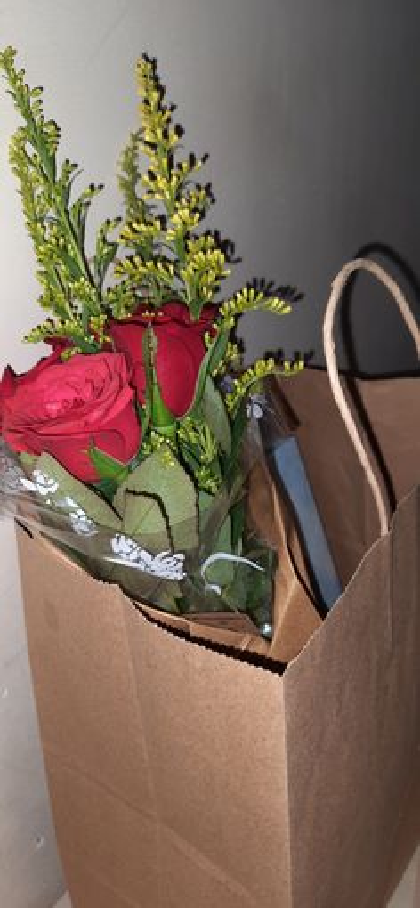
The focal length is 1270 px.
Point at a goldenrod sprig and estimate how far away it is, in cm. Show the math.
Position in the image: (166, 209)
Endpoints: (143, 57), (194, 317)
Size in pixels = sqrt((194 - 143)^2 + (317 - 57)^2) = 265 px
True size: about 14.3 cm
Distance from the camera = focal length * true size / size in pixels = 1270 * 14.3 / 265 = 68.5 cm
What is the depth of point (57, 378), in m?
0.629
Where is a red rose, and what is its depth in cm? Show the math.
Position in the image: (168, 349)
Endpoints: (150, 307), (182, 415)
Size in pixels = sqrt((182 - 150)^2 + (415 - 307)^2) = 113 px
True size: about 5.9 cm
Distance from the camera = focal length * true size / size in pixels = 1270 * 5.9 / 113 = 66.3 cm
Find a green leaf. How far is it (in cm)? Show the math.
Position in the image: (75, 494)
Endpoints: (36, 463), (120, 527)
Size in pixels = sqrt((120 - 36)^2 + (527 - 463)^2) = 106 px
True size: about 5.4 cm
Distance from the camera = focal length * true size / size in pixels = 1270 * 5.4 / 106 = 64.7 cm
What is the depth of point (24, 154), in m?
0.640
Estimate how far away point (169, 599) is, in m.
0.702
